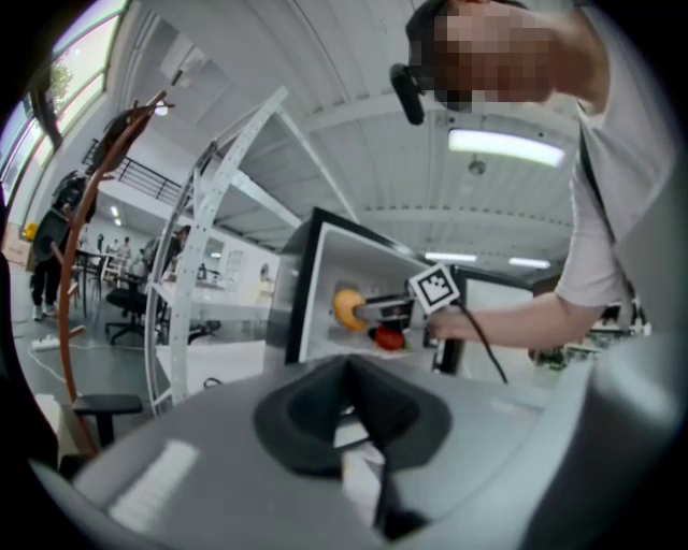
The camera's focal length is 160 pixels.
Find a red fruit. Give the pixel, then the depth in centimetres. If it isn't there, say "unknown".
389,338, 39.7 centimeters
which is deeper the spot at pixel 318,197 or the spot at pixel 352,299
spot at pixel 318,197
